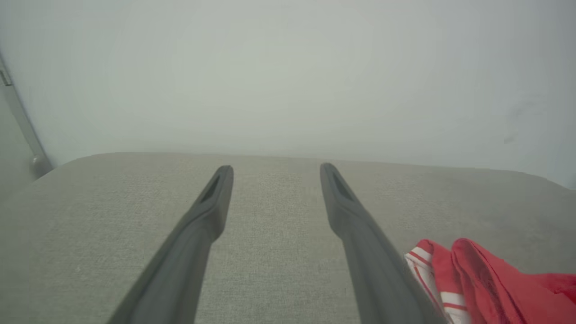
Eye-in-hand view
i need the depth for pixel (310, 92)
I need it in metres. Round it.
0.57 m from the camera.
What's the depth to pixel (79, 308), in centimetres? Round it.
Close to 18 cm.
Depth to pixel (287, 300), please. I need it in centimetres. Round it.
Maybe 20 cm.
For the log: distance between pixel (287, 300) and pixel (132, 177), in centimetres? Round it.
Somewhere around 31 cm.
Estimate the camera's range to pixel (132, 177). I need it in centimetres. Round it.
Pixel (132, 177) sits about 35 cm away.
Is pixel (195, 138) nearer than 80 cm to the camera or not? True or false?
True
